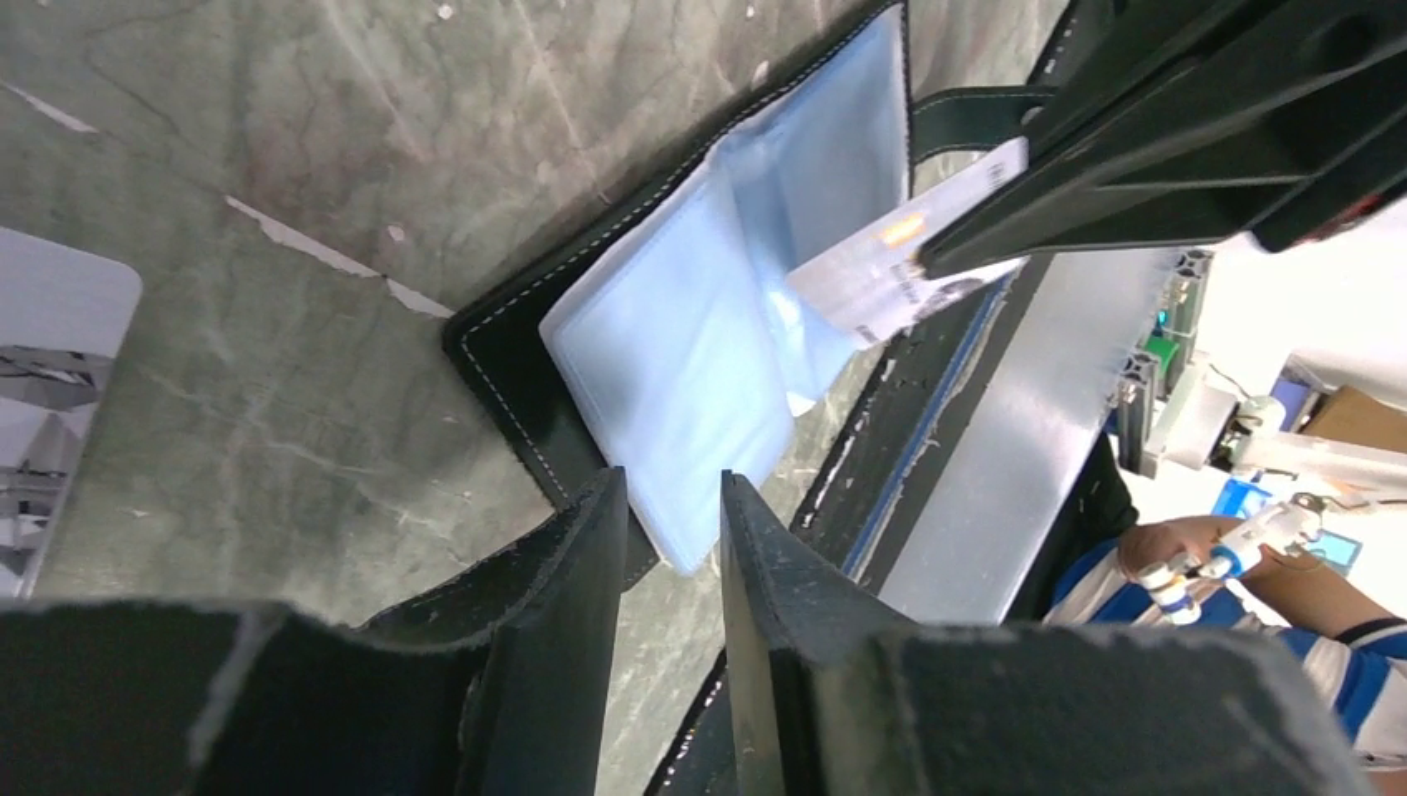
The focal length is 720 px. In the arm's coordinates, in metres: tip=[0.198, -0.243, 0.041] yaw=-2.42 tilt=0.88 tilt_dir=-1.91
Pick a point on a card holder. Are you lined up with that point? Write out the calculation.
Card holder: pixel (505, 373)
Going straight down, the gripper lands at: (594, 441)
Gap right in the image: about -0.017 m
Gap up in the image: about 0.022 m
Image right, in the arm's axes = (cos(yaw), sin(yaw)) = (cos(-2.42), sin(-2.42)) = (-0.751, -0.661)
Image up, in the arm's axes = (-sin(yaw), cos(yaw)) = (0.661, -0.751)
Move = gap right * image right + gap up * image up = -0.017 * (-0.751, -0.661) + 0.022 * (0.661, -0.751) = (0.027, -0.005) m
New position = tip + move = (0.198, -0.243) + (0.027, -0.005) = (0.225, -0.248) m
Length of the move = sqrt(0.027^2 + (-0.005)^2) = 0.027 m
Lined up (within 0.02 m)? 0.027 >= 0.02, so no
